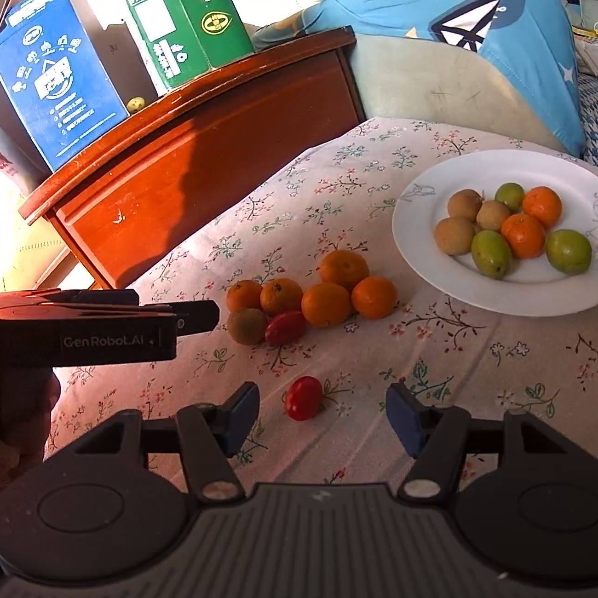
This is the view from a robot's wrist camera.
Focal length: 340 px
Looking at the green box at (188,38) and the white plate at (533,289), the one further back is the green box.
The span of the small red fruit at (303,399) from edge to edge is 20 millimetres.
